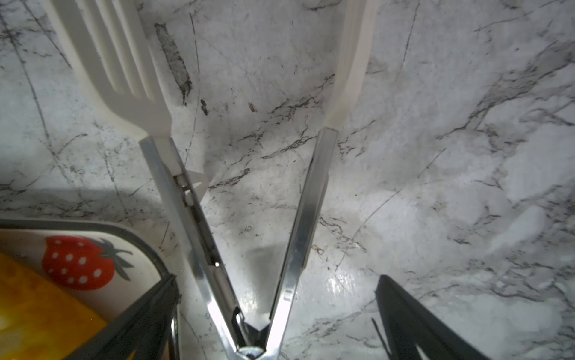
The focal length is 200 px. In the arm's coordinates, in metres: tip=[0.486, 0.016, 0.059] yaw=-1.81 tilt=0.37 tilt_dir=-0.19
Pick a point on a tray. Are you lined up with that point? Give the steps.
Tray: at (137, 237)
Spot straight below the gripper: (278, 244)
Offset right in the image ≈ -0.085 m
Offset up in the image ≈ 0.011 m
Image right, in the arm's axes = (cos(yaw), sin(yaw)) = (cos(-1.81), sin(-1.81)) = (-0.237, -0.972)
Image up, in the arm's axes = (-sin(yaw), cos(yaw)) = (0.972, -0.237)
Move = offset right · image right + offset up · image up = -0.085 · (-0.237, -0.972) + 0.011 · (0.972, -0.237) = (0.031, 0.080) m
New position = tip + move = (0.486, 0.016) + (0.031, 0.080) = (0.517, 0.096) m
Length of the move = √(0.031² + 0.080²) = 0.086 m
Lined up (within 0.02 m)? 0.086 ≥ 0.02, so no
